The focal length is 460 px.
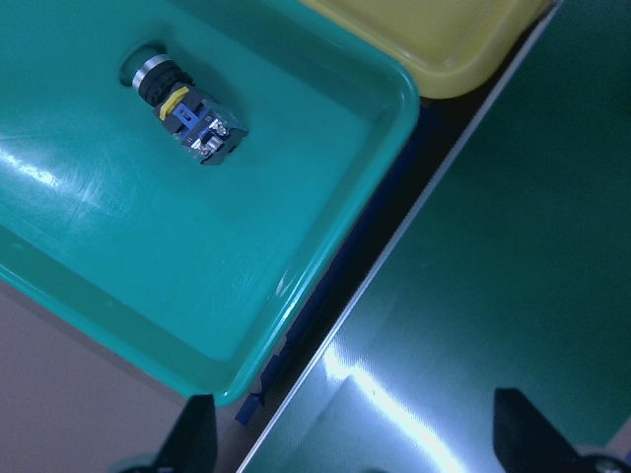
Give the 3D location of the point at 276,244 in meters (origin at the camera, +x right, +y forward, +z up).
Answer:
(-0.027, 0.307, -0.006)

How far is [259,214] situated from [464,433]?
0.582 ft

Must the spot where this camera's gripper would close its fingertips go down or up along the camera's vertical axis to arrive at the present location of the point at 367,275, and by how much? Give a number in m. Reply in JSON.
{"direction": "up", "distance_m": 0.037}

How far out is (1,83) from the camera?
310 mm

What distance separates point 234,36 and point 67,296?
20.5 centimetres

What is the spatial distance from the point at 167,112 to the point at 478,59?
177 mm

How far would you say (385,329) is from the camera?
24.0cm

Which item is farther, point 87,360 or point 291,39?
point 87,360

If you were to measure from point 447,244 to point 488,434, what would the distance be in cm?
10.3

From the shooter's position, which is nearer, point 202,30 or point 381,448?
point 381,448

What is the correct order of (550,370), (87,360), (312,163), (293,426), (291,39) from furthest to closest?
1. (87,360)
2. (312,163)
3. (291,39)
4. (293,426)
5. (550,370)

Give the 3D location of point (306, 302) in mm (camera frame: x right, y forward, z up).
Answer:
(-8, 315, -45)

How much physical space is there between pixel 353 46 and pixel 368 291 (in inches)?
5.30

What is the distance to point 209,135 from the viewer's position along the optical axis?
0.26 meters

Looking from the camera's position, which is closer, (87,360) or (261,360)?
(261,360)

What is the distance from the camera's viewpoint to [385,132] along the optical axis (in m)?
0.27

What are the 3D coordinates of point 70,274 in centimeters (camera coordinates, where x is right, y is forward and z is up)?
(-17.4, 32.2, -2.7)

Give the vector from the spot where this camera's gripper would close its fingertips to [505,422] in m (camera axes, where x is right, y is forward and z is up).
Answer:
(0.044, -0.025, 0.003)

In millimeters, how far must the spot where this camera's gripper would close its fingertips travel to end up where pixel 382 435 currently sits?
103

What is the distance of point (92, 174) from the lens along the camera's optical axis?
313mm

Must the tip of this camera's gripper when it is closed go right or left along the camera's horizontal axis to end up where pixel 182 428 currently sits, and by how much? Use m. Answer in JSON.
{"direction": "left", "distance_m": 0.048}

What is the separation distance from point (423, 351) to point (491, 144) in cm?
11.0

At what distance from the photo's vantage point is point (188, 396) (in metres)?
0.30

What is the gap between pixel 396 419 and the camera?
0.24 m

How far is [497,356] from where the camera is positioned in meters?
0.23

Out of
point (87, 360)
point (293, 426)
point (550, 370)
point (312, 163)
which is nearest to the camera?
point (550, 370)

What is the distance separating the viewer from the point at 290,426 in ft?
0.83
